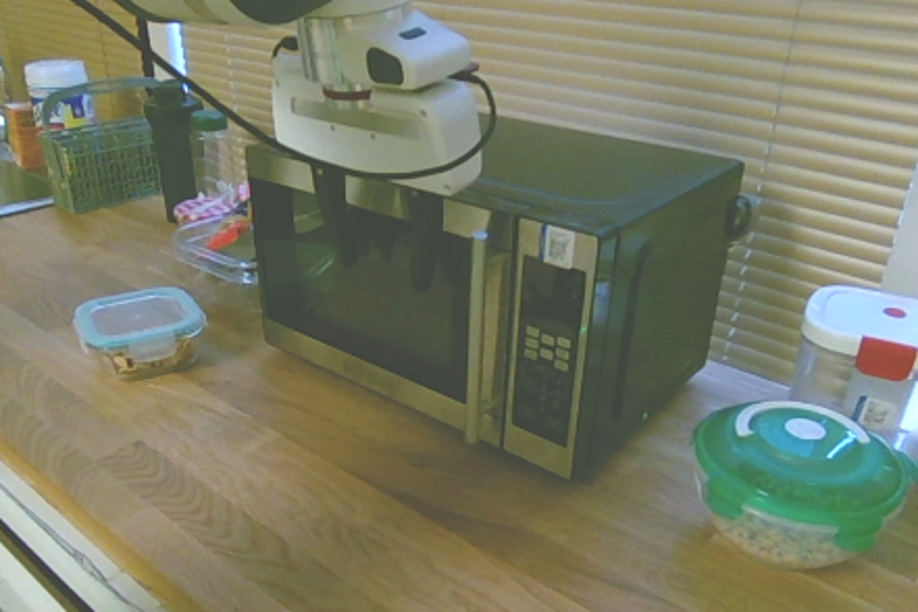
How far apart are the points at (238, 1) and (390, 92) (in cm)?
12.5
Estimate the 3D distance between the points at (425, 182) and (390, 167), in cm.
3.5
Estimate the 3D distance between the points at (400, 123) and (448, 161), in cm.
5.1
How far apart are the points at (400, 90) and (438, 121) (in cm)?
3.5
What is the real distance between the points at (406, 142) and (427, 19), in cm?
8.7
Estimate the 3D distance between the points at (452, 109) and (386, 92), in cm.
4.9
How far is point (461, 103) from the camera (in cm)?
56.6
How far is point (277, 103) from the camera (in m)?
0.670
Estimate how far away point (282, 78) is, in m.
0.651
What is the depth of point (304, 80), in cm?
63.4
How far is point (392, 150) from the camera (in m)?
0.608
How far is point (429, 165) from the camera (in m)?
0.589
